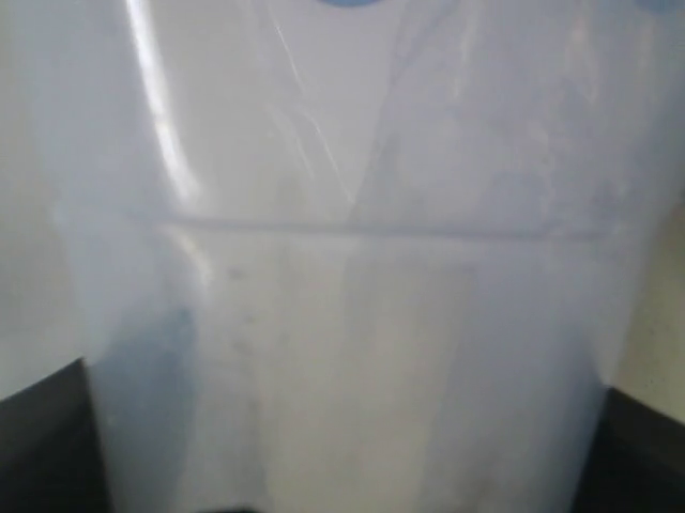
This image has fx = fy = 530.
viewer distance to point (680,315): 13.9 cm
